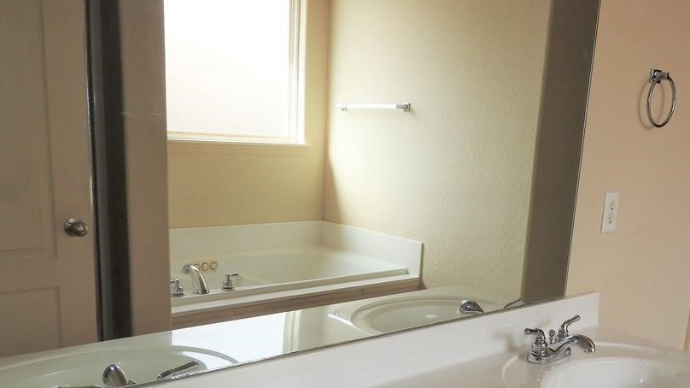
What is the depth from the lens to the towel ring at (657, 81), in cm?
174.9
